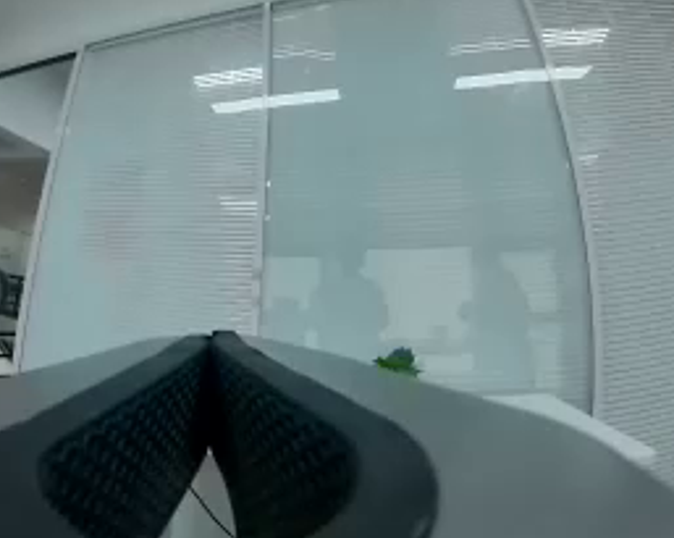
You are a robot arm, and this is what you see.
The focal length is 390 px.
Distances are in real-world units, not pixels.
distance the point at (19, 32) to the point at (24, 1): 0.30 m.
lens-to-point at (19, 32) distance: 1.58 m.
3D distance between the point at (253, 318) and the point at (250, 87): 0.87 m.
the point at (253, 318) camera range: 1.33 m.
